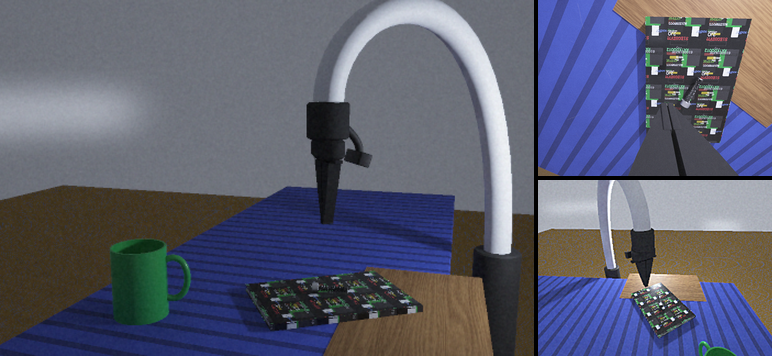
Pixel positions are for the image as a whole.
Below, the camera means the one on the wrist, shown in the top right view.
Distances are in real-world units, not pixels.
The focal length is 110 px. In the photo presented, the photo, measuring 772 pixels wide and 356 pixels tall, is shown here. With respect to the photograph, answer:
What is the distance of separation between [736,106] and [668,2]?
0.786ft

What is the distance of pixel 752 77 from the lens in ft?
0.712

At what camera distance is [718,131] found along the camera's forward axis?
245 millimetres

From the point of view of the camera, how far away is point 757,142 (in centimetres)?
26.9

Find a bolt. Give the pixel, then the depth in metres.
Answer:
(690, 94), 0.203 metres

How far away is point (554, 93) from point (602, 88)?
0.100 m

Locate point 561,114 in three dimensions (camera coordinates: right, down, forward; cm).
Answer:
(-20.5, 5.7, 24.5)

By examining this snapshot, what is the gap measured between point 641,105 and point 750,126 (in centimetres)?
25.0

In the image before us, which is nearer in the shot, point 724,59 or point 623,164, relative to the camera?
point 724,59

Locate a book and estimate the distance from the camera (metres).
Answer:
[690,60], 0.196 metres

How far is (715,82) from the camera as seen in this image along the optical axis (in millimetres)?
209

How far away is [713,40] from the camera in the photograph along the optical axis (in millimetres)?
186

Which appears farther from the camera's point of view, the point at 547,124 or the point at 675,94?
the point at 547,124

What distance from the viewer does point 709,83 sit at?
0.690ft

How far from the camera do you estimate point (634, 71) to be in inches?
8.45

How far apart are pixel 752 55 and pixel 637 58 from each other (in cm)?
21.1

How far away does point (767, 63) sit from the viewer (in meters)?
0.208

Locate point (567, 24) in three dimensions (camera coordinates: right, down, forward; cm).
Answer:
(-14.9, -10.6, 19.0)
